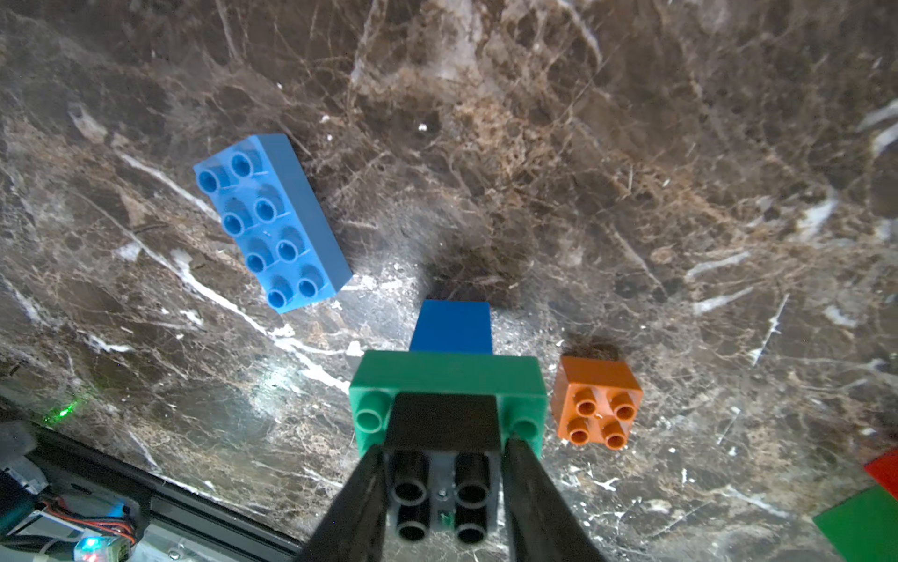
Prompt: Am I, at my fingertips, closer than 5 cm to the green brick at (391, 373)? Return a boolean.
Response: True

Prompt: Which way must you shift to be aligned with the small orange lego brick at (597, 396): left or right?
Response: The answer is right.

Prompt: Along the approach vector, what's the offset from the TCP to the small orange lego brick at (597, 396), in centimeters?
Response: Looks like 4.2 cm.

